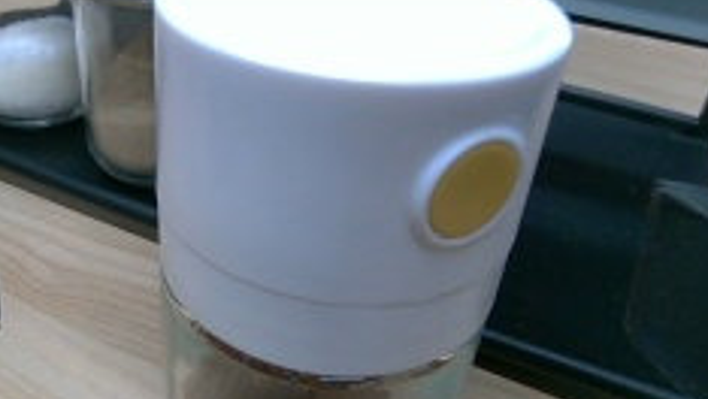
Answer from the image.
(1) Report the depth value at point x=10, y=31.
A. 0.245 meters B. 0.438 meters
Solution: A
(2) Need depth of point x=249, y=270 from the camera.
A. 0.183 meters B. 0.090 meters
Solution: B
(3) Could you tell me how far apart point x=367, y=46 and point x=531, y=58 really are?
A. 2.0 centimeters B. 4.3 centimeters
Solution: A
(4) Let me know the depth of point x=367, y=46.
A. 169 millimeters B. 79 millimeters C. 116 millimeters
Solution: B
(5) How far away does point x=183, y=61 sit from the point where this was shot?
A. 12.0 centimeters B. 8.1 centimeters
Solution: B
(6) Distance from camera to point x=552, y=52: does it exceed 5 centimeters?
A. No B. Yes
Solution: B
